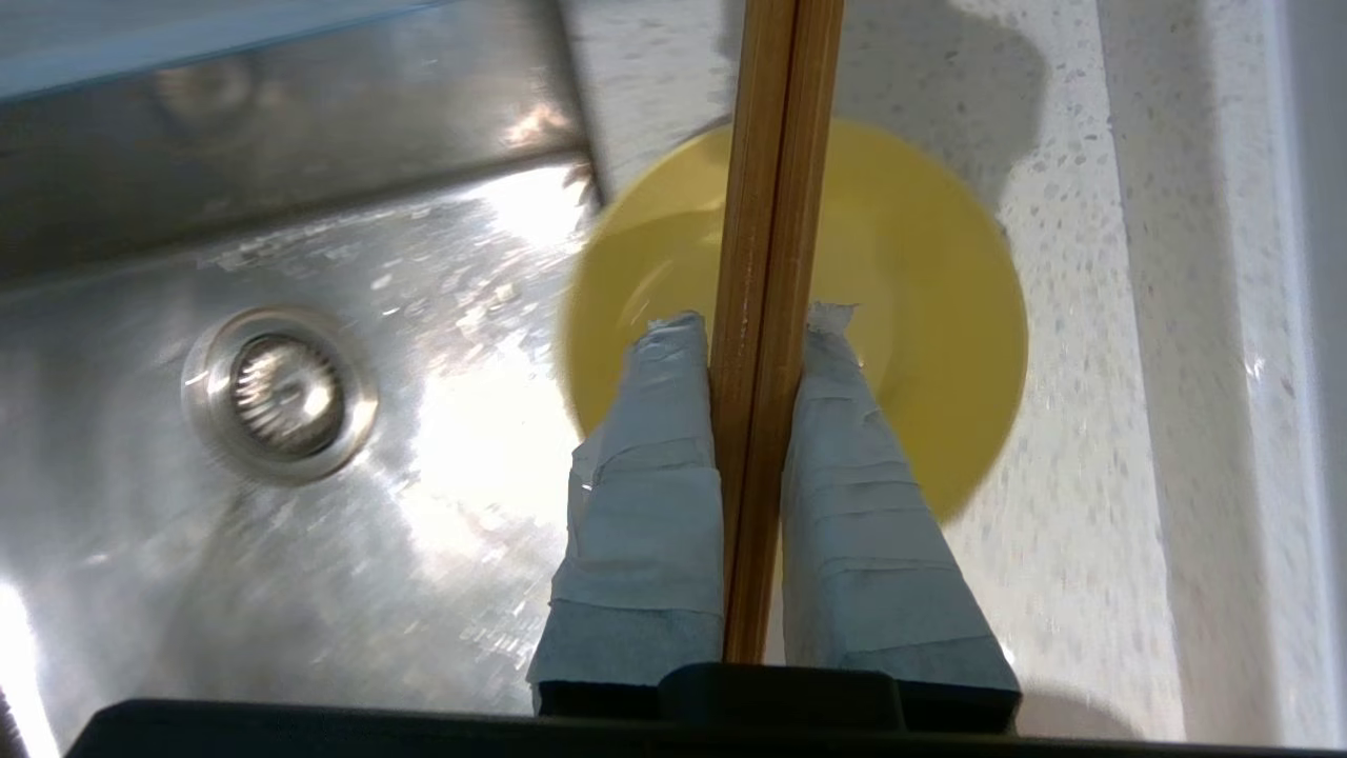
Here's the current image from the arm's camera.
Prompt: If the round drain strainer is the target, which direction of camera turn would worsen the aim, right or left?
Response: right

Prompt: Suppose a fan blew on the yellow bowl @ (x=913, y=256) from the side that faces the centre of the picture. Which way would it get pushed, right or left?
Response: right

